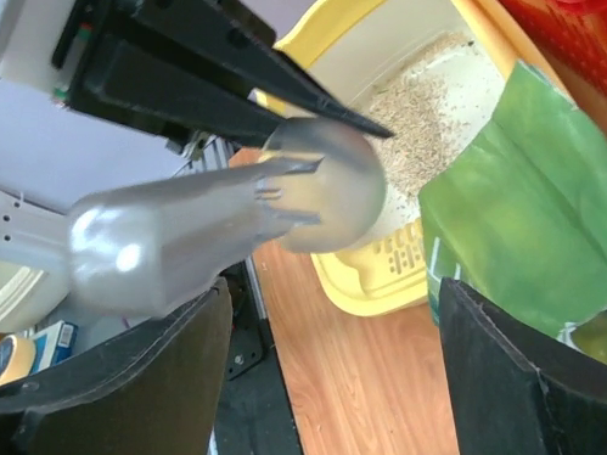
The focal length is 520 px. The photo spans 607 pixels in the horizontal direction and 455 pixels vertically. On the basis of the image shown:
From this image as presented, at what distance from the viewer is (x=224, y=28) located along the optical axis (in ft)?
0.657

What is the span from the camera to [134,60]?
0.187m

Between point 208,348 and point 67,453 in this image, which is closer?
point 67,453

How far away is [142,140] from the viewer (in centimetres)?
85.7

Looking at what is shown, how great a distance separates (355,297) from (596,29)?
0.282 m

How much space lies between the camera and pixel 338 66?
0.665 meters

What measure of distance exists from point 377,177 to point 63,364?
0.154 meters

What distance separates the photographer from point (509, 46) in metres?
0.429

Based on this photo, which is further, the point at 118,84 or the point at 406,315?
the point at 406,315

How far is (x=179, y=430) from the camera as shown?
10.0 centimetres

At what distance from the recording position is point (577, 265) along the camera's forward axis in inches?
9.15

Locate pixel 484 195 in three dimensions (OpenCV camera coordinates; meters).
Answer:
(0.102, -0.018, 0.288)

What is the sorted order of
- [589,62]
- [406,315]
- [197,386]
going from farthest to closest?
[406,315], [589,62], [197,386]

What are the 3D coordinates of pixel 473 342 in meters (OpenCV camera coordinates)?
(0.034, 0.023, 0.103)

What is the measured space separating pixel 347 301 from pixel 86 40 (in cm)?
34.5

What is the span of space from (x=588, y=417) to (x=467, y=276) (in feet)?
0.824

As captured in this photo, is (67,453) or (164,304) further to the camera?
(164,304)

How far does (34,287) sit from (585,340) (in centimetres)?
92.5

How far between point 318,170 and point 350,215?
23 millimetres

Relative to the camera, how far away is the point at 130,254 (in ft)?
0.376

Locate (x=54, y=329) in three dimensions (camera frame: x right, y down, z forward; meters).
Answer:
(-0.433, 0.177, 0.935)

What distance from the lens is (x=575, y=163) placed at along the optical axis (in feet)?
0.768

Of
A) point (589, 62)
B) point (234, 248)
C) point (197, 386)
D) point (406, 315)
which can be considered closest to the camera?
point (197, 386)
